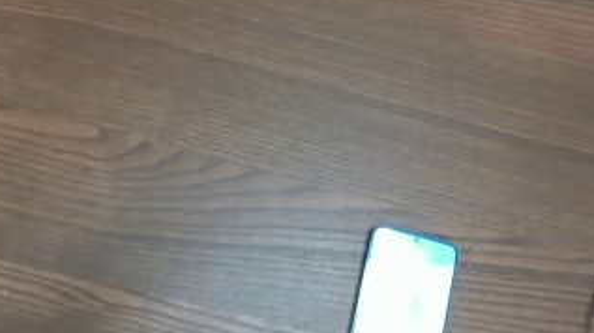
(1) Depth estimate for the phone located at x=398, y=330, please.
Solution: 48.8 centimetres
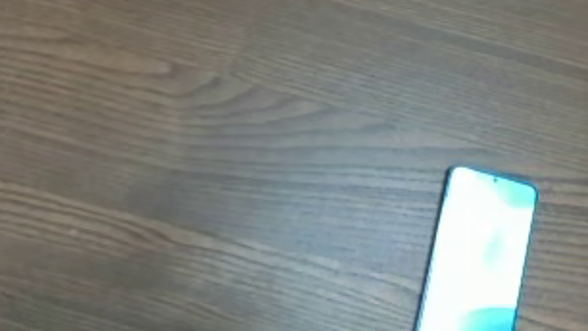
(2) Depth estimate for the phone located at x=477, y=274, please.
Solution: 48.5 centimetres
